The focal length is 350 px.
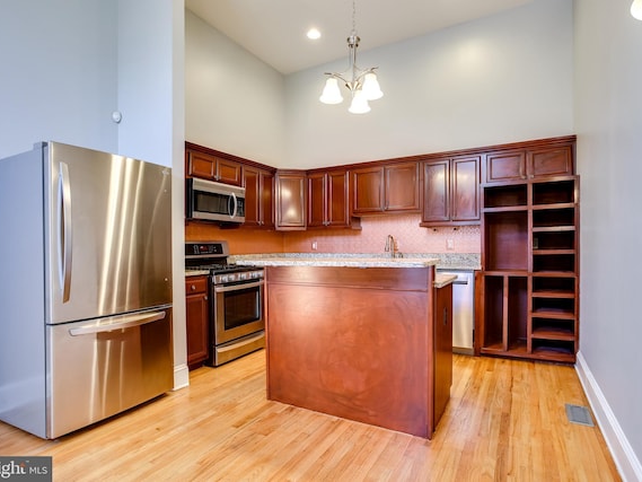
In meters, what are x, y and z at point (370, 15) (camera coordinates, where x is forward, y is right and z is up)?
(4.21, 0.61, 2.72)

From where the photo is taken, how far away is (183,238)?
319 centimetres

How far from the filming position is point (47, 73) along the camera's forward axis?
2966 mm

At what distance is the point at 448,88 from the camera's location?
4.49 metres

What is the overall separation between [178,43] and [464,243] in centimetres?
371

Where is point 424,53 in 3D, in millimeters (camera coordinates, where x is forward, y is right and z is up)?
(4636, 1393, 2504)

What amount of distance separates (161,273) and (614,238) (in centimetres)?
320

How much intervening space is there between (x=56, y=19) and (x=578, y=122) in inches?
191

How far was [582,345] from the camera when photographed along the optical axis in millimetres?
3161

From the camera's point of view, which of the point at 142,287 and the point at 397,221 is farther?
the point at 397,221

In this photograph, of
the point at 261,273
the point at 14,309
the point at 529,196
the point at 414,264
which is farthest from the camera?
the point at 261,273

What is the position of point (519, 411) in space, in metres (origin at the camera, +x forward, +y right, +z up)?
(2.48, 1.44, -1.23)

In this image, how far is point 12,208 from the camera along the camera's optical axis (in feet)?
8.16

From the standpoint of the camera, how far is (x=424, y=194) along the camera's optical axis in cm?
430

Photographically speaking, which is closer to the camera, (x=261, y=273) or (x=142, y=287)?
(x=142, y=287)

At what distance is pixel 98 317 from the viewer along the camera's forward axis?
8.08ft

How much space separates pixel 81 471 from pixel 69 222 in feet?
4.73

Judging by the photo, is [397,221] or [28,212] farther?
[397,221]

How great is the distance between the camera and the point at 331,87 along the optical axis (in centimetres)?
275

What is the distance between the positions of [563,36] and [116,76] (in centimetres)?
474

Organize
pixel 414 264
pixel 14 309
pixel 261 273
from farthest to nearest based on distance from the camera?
pixel 261 273, pixel 14 309, pixel 414 264

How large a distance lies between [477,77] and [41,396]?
521cm

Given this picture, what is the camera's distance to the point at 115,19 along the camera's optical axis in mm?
3437
